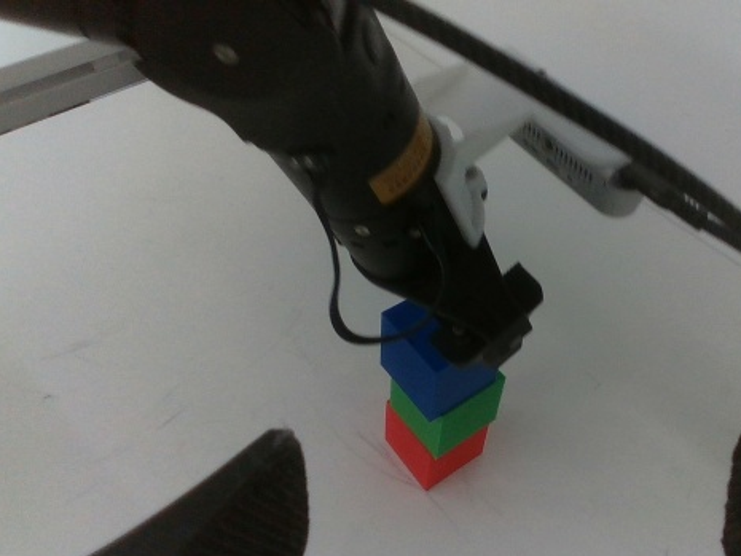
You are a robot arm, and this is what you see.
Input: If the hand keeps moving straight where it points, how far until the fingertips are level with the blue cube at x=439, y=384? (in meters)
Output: 0.25 m
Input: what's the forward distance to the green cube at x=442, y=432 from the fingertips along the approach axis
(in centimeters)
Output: 27 cm
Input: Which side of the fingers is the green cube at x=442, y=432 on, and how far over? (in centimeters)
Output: left by 3 cm
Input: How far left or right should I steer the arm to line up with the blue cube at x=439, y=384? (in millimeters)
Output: left by 30 mm
